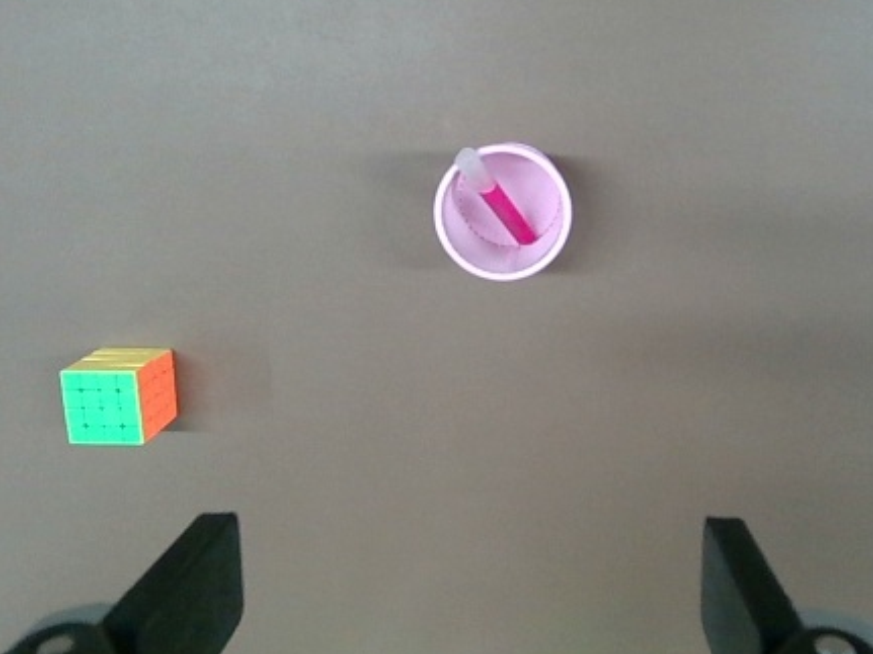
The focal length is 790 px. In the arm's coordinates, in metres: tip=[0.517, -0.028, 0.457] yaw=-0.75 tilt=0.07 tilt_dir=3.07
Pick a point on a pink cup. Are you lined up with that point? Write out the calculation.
Pink cup: pixel (487, 262)
Going straight down, the gripper lands at: (542, 271)
Gap right in the picture ≈ -0.036 m
Gap up in the picture ≈ 0.015 m
Picture right, in the arm's axes = (cos(yaw), sin(yaw)) = (cos(-0.75), sin(-0.75)) = (0.732, -0.682)
Picture up, in the arm's axes = (-sin(yaw), cos(yaw)) = (0.682, 0.732)
Move = gap right × picture right + gap up × picture up = -0.036 × (0.732, -0.682) + 0.015 × (0.682, 0.732) = (-0.016, 0.036) m
New position = tip + move = (0.517, -0.028) + (-0.016, 0.036) = (0.501, 0.008) m
Distance to move = √((-0.016)² + 0.036²) = 0.039 m
Lined up (within 0.02 m)? 0.039 ≥ 0.02, so no
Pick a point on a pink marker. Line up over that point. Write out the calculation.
Pink marker: pixel (468, 160)
Going straight down, the gripper lands at: (542, 271)
Gap right in the picture ≈ -0.042 m
Gap up in the picture ≈ 0.086 m
Picture right, in the arm's axes = (cos(yaw), sin(yaw)) = (cos(-0.75), sin(-0.75)) = (0.732, -0.682)
Picture up, in the arm's axes = (-sin(yaw), cos(yaw)) = (0.682, 0.732)
Move = gap right × picture right + gap up × picture up = -0.042 × (0.732, -0.682) + 0.086 × (0.682, 0.732) = (0.028, 0.092) m
New position = tip + move = (0.517, -0.028) + (0.028, 0.092) = (0.545, 0.064) m
Distance to move = √(0.028² + 0.092²) = 0.096 m
Lined up before moving (within 0.02 m)? 0.096 ≥ 0.02, so no
